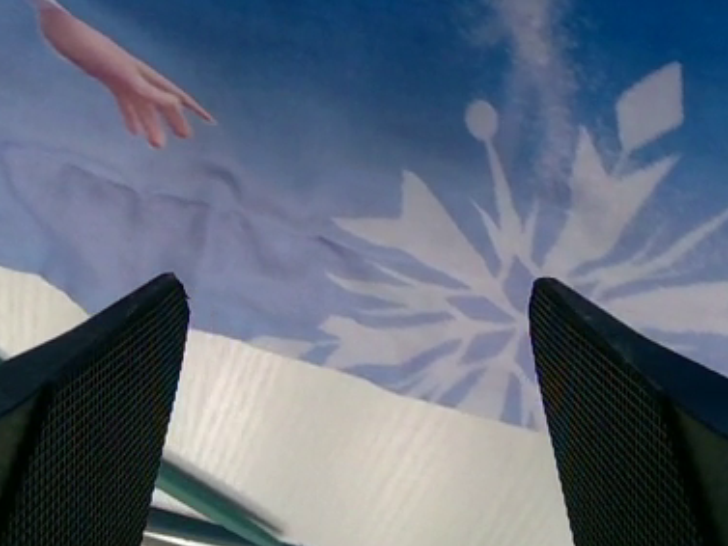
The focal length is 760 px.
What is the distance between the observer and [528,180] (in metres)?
0.204

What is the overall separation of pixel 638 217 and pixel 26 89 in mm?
168

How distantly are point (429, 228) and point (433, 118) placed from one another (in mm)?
34

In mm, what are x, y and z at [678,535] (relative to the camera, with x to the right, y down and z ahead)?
(33, 28, 83)

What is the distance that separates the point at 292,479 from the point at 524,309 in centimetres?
11.2

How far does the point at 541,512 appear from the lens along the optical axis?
0.941ft

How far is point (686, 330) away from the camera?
23.2 centimetres

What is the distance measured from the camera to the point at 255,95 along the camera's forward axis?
190 millimetres

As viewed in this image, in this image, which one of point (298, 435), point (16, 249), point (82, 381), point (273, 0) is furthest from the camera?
point (298, 435)

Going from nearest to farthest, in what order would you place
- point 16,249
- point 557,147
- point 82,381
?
1. point 82,381
2. point 557,147
3. point 16,249

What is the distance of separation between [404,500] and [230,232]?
129 mm

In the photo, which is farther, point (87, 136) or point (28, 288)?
point (28, 288)

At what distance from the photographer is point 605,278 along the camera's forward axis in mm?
222

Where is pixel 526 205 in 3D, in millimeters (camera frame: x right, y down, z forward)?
(45, -19, 209)

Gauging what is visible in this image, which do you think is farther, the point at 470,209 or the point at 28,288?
the point at 28,288

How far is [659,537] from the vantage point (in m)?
0.088

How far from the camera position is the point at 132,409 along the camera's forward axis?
0.118 m

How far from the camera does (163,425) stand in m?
0.138

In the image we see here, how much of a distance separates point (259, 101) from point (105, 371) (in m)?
0.103

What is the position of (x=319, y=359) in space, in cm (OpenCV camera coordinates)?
(-1.4, 2.8, 24.8)

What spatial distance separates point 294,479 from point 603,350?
198mm

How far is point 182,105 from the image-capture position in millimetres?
192
